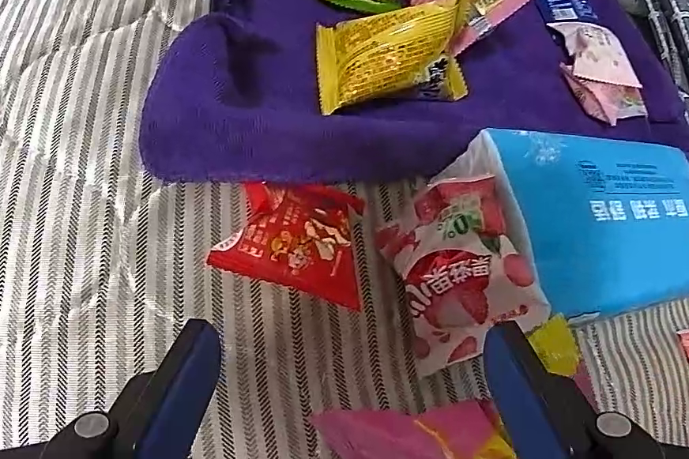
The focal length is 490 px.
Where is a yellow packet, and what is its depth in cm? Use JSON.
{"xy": [393, 52], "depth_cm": 21.7}
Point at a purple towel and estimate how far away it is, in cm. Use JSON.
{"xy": [231, 102], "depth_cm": 19.2}
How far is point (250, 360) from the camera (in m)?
0.179
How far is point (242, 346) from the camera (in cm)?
18.1
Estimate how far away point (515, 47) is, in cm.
31.4
